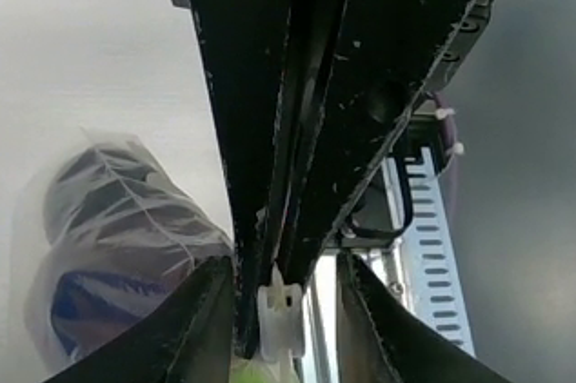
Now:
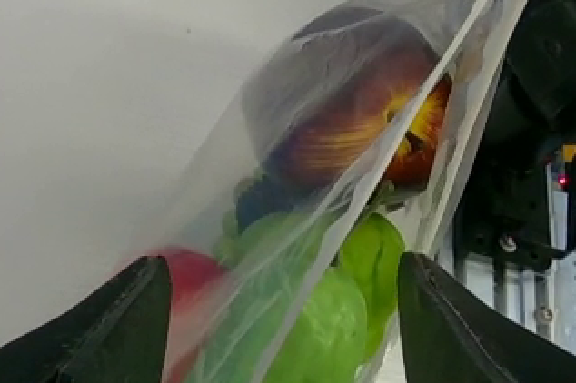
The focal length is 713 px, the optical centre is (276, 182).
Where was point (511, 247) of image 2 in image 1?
[352, 235]
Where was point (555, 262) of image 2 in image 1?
[397, 237]
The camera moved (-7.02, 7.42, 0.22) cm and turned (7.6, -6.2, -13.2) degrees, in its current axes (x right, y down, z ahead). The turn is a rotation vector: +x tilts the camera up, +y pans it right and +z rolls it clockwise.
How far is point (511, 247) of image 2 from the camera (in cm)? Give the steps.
In image 1: (352, 235)
Lens distortion: small
With the camera's turn undone = (352, 235) rotated by (-7.6, 6.2, 13.2) degrees = (407, 358)
Disparity in y = 358 - 247 = 111 px
Pixels from centre = 358 - 182 = 176 px
Depth = (focal length * move down - pixels from centre * move ahead) / disparity = (713 * 7.42 - 176 * 0.22) / 111 = (5290.46 - 38.72) / 111 = 5251.74 / 111 = 47.3 cm
